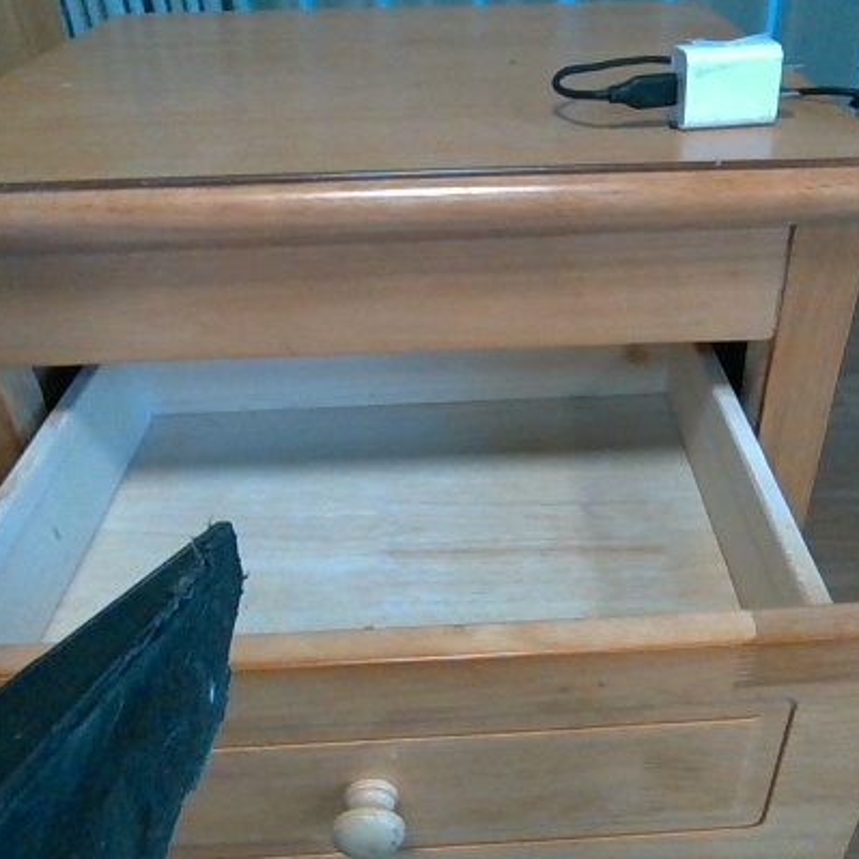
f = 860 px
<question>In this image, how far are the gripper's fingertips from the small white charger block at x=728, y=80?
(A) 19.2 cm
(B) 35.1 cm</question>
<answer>B</answer>
